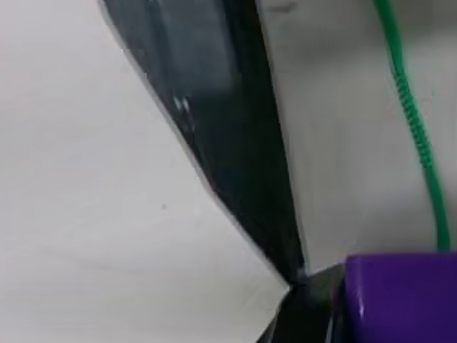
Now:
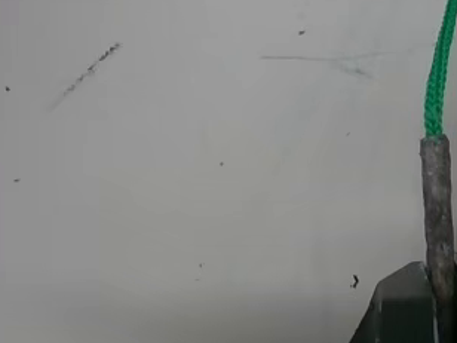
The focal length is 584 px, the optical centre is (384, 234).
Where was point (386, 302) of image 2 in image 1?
on the gripper
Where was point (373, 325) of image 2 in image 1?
on the gripper
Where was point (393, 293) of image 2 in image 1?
on the gripper
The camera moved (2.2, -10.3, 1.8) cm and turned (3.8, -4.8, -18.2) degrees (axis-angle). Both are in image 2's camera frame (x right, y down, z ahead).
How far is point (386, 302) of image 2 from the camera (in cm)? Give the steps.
Match in image 1: it moves with the camera, so can't triangulate
Estimated depth ≈ 7.7 cm
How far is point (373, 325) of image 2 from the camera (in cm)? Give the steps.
Match in image 1: it moves with the camera, so can't triangulate
Estimated depth ≈ 7.6 cm
